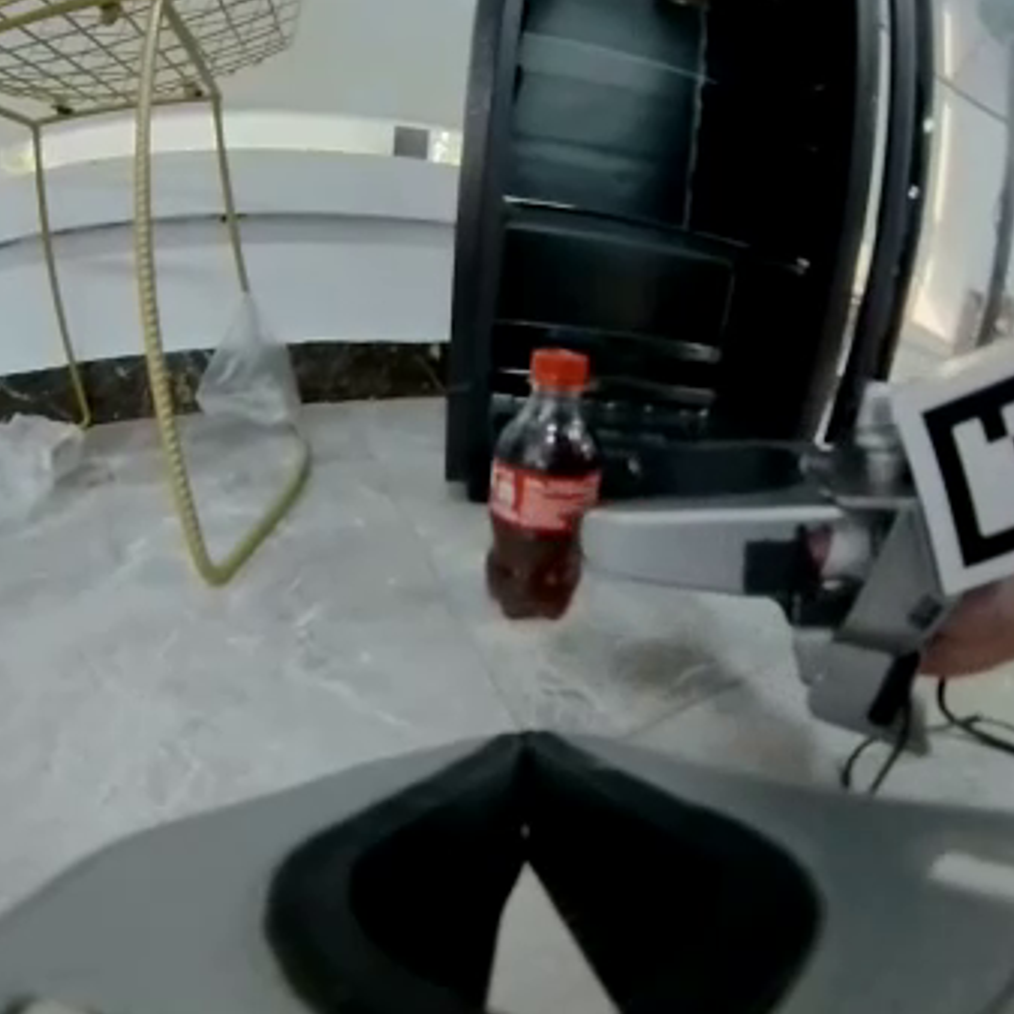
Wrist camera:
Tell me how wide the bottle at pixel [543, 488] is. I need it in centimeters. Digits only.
5.7
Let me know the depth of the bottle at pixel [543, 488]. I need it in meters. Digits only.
0.236
